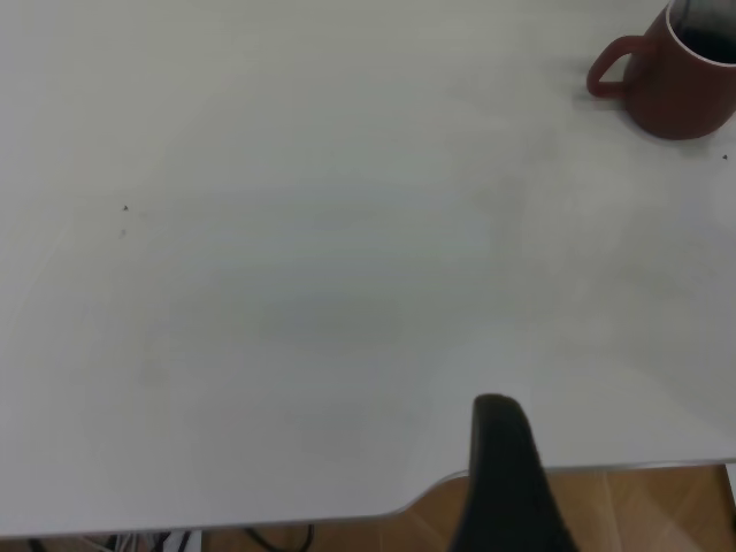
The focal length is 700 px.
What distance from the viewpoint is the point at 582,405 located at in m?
0.487

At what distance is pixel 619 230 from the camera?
1.803 feet

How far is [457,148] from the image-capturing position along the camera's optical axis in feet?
1.897

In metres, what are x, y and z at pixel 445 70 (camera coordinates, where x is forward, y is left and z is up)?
(0.613, -0.060, 0.186)

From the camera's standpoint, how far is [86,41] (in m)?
0.613

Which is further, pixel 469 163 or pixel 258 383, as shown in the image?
pixel 469 163

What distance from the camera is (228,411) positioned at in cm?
47.7

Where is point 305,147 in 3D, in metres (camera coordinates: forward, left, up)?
(0.574, 0.057, 0.111)

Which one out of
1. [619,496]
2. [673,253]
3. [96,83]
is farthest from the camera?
[619,496]

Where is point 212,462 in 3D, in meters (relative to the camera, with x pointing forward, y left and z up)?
(0.462, 0.107, -0.117)

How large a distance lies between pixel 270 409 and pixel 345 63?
311mm

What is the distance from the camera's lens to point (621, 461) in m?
0.470

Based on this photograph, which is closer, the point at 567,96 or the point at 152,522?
the point at 152,522

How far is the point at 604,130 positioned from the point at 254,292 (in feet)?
1.047

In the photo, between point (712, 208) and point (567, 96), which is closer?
point (712, 208)

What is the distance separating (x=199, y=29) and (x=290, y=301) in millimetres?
278

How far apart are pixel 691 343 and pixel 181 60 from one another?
1.535 ft

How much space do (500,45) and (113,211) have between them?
359 mm

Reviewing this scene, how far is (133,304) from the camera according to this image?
509 mm

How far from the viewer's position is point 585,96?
23.89 inches

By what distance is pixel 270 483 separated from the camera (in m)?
0.457

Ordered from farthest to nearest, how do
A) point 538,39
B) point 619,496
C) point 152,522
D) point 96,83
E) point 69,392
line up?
point 619,496
point 538,39
point 96,83
point 69,392
point 152,522

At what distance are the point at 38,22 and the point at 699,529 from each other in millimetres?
1375
